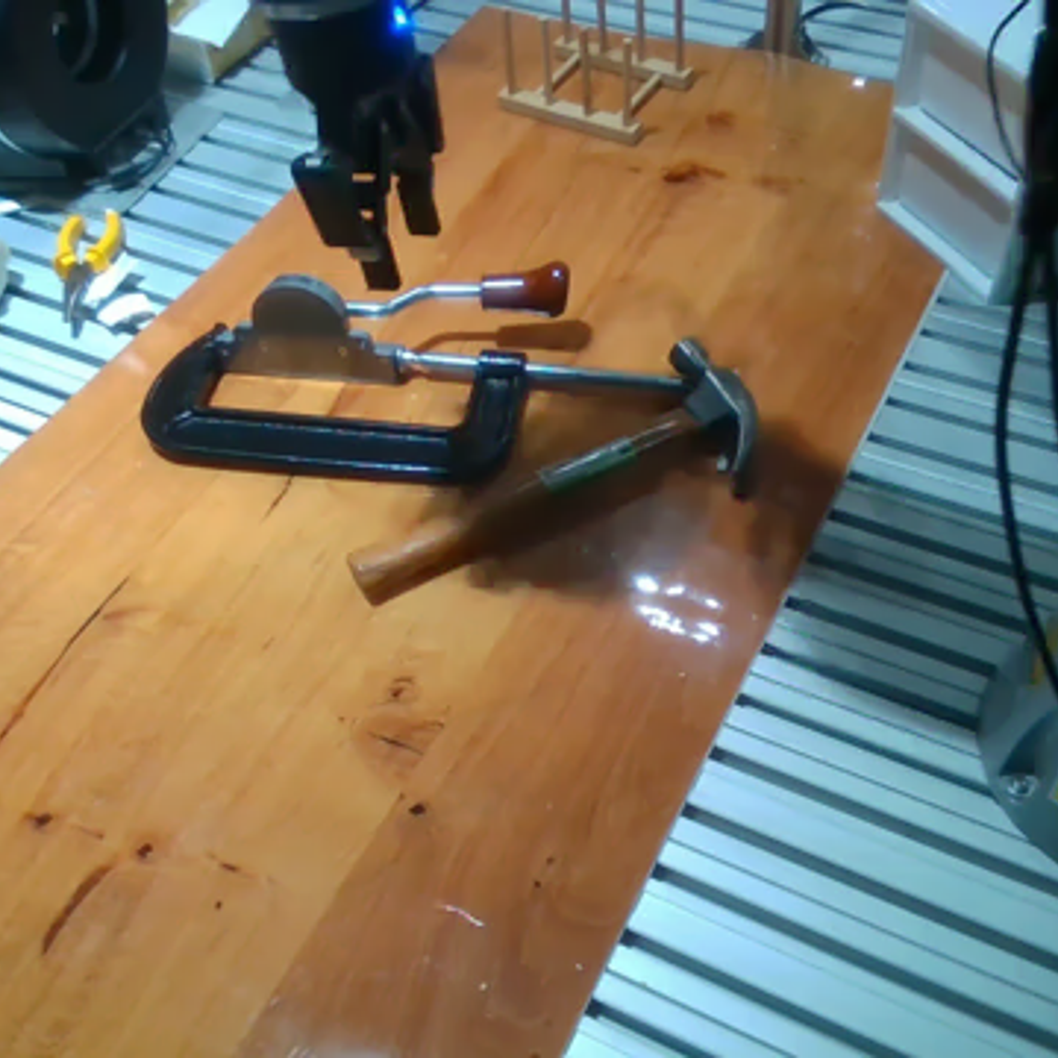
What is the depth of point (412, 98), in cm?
82.6
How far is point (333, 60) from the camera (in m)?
0.722
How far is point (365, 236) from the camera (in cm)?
77.2
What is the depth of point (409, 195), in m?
0.847
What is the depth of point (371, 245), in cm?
79.3
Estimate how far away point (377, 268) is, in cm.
80.4
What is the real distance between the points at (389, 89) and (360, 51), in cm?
6.3
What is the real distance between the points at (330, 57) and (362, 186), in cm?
7.9
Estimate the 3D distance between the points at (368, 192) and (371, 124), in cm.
3.8
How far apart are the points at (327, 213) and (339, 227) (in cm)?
1.6
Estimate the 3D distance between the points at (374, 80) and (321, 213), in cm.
7.8
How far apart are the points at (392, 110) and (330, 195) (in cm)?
7.4
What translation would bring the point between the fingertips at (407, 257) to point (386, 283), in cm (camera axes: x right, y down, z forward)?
-0.8, 2.3, -3.4
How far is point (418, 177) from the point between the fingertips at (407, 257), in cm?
4.9
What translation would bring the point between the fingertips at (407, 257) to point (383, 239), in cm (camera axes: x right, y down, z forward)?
-0.8, -0.1, -4.9
